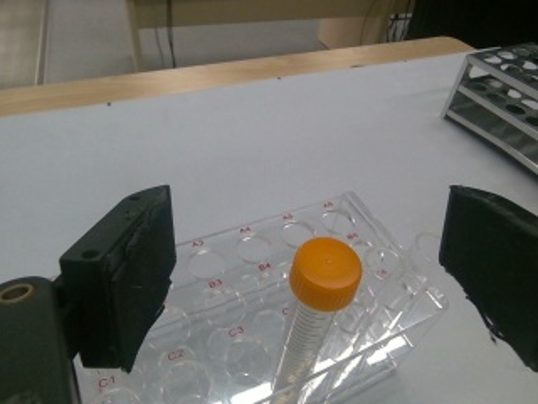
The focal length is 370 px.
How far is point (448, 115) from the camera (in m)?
0.40
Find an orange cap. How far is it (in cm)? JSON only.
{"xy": [327, 271], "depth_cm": 10.7}
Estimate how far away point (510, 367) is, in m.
0.21
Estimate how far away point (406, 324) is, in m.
0.15
